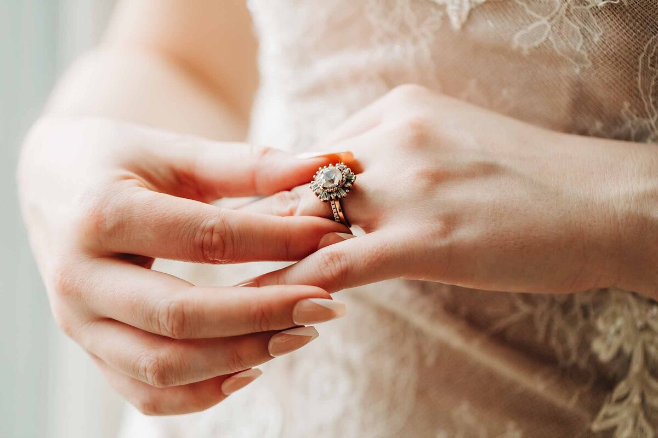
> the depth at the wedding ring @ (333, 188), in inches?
Close to 8.7 inches.
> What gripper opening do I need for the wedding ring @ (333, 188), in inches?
I'd estimate 0.7 inches.
